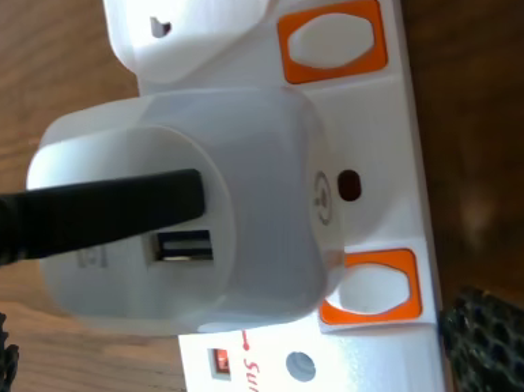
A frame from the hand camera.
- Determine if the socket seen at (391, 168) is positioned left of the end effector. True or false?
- False.
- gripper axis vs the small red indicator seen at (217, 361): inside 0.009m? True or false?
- False.
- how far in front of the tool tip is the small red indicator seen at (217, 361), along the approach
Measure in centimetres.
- About 1.3cm along the axis.
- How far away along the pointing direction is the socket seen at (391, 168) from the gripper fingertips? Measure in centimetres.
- 1.4cm more.
